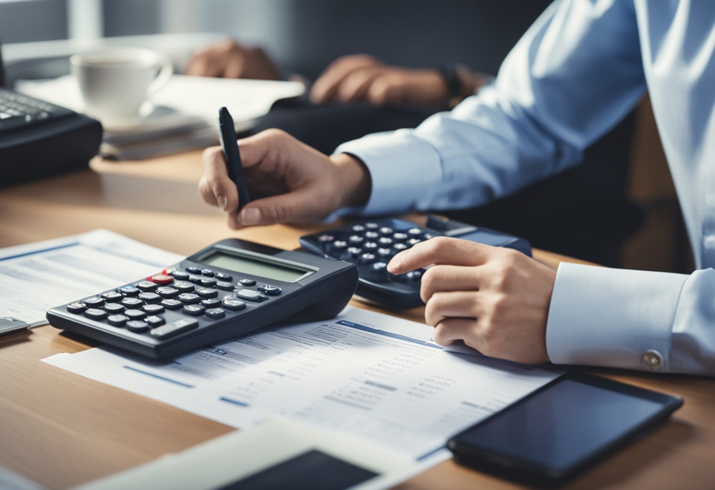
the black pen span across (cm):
1.1
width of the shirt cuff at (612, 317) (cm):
7.3
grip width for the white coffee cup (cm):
8.9
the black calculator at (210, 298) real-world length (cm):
18.4
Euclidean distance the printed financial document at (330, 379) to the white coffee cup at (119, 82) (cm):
55.8
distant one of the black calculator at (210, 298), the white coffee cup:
white coffee cup
